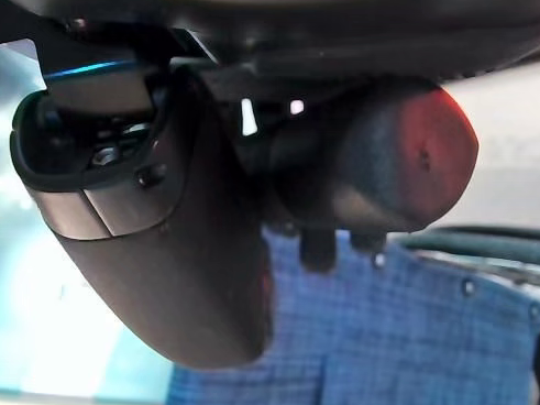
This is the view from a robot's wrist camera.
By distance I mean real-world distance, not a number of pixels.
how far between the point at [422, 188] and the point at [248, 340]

~54 mm.

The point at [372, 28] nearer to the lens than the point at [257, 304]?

Yes.

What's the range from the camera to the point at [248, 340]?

~81 mm.

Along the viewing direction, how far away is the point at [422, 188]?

~70 mm.

